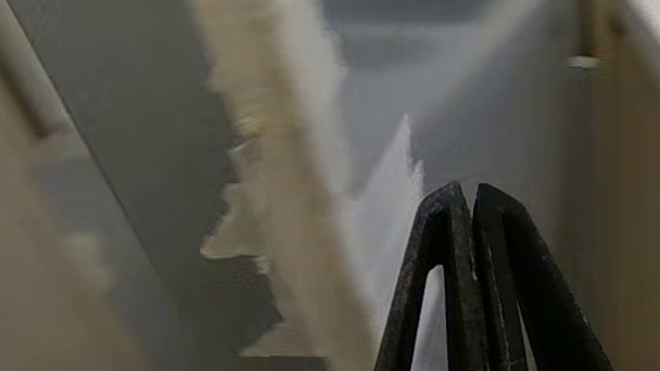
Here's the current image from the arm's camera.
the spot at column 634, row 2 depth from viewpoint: 0.645 meters.
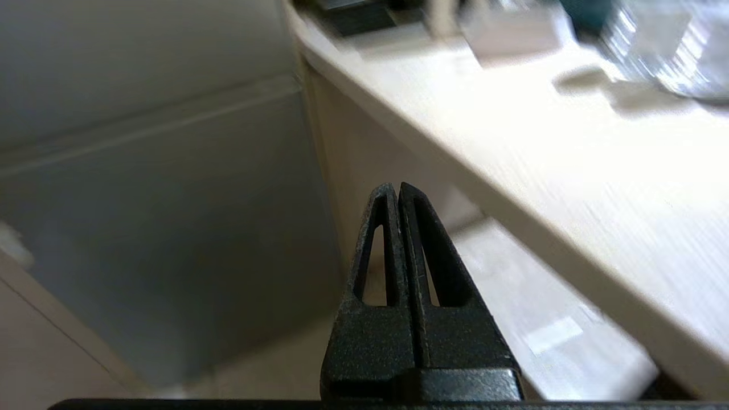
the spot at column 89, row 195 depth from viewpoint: 0.699 meters.
